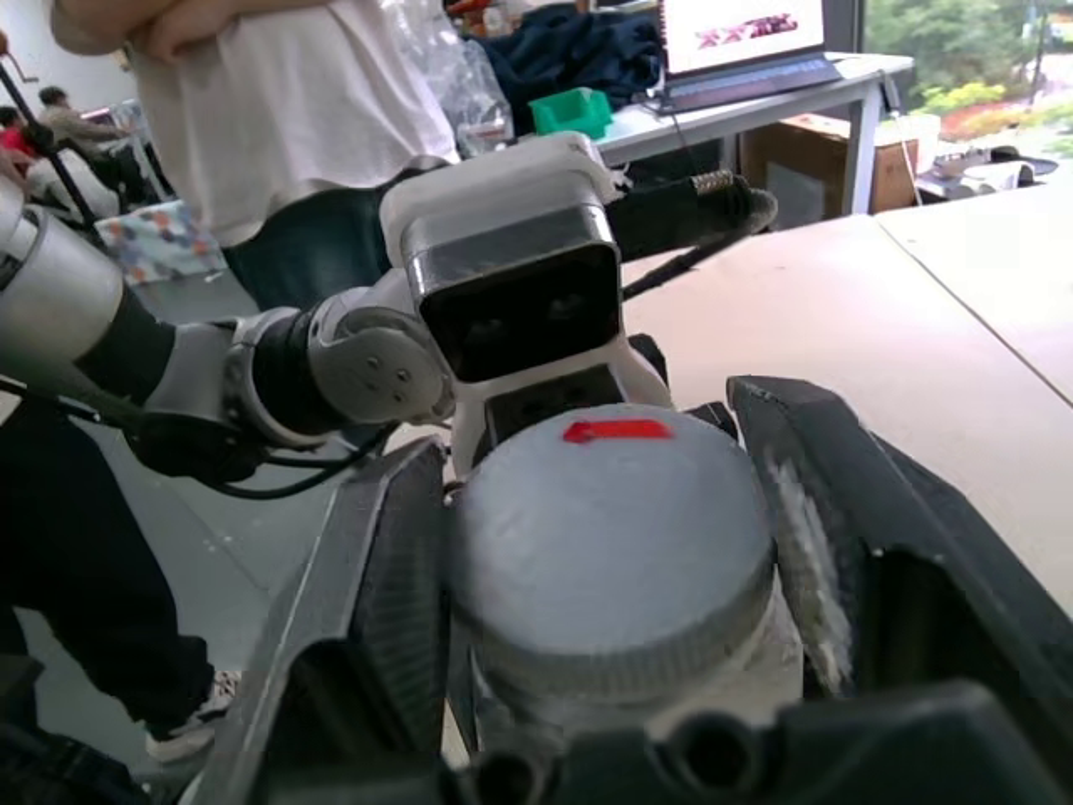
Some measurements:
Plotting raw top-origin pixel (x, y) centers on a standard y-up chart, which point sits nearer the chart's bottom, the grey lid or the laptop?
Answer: the laptop
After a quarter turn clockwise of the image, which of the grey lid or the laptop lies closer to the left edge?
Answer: the grey lid
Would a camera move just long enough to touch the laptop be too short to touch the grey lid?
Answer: no
